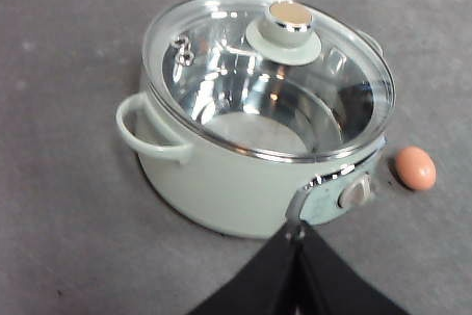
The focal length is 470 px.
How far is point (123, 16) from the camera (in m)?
0.660
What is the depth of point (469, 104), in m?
0.716
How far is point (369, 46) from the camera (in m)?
0.508
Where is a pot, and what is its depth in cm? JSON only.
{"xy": [236, 172], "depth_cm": 37.0}
